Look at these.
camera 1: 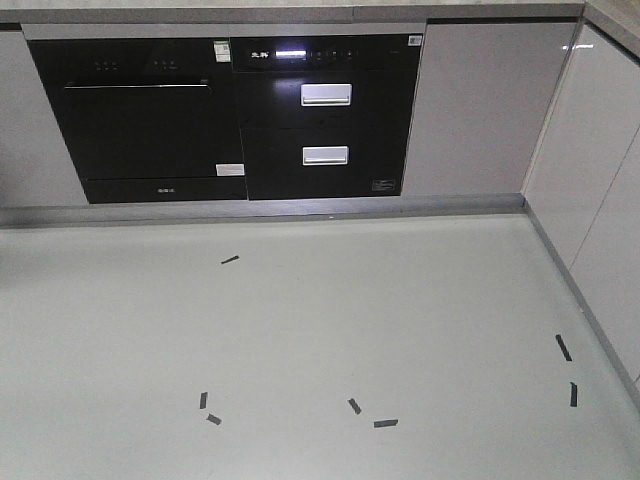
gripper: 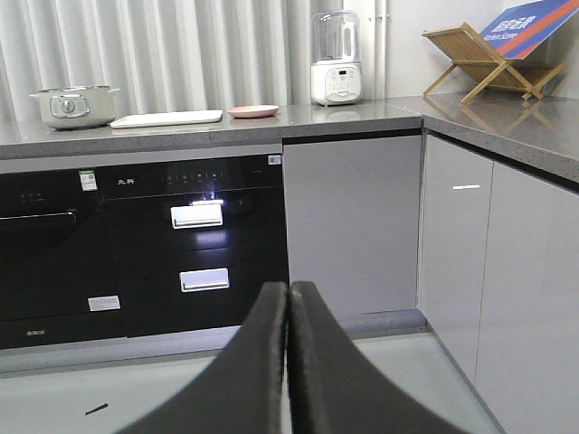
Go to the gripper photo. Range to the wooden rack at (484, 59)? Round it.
1.6 metres
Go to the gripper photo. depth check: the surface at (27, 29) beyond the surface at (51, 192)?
yes
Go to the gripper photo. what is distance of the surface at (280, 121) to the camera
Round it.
1.5 metres
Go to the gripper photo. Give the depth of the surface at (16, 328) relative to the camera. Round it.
1.6 metres
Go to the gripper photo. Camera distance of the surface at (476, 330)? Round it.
1.2 metres
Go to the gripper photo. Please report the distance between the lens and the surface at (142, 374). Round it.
1.6 metres
